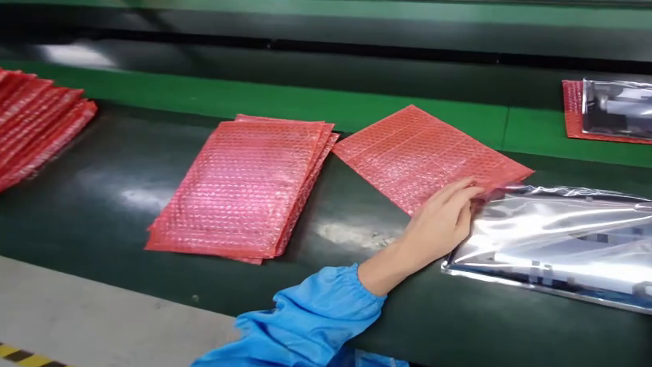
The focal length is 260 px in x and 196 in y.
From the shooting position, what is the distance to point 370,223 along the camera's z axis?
0.404 metres

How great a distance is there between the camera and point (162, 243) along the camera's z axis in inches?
18.45

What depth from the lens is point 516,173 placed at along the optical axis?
1.032ft

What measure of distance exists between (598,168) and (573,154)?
45 mm

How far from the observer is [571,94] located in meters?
0.367

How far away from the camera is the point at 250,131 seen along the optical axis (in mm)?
509

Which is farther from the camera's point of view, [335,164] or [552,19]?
[552,19]

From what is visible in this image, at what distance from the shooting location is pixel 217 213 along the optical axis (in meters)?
0.451

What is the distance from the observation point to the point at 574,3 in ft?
1.599

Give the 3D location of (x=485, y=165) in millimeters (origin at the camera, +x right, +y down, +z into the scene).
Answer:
(238, -35, 357)

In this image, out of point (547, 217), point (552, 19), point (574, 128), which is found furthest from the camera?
point (552, 19)

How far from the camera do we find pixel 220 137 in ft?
1.724

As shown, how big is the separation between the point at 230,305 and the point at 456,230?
33.3 cm

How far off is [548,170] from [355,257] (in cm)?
34.1

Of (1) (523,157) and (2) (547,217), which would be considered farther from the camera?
(1) (523,157)

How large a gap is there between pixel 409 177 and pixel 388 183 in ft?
0.115

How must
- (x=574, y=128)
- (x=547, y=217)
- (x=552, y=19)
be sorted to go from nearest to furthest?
(x=547, y=217) → (x=574, y=128) → (x=552, y=19)

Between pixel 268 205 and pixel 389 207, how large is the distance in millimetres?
173

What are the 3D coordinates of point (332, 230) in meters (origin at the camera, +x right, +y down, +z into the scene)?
(0.012, 0.093, 0.418)

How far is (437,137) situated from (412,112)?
89mm

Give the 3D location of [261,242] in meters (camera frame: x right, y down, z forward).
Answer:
(-0.078, 0.101, 0.404)

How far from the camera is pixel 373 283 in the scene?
310 millimetres
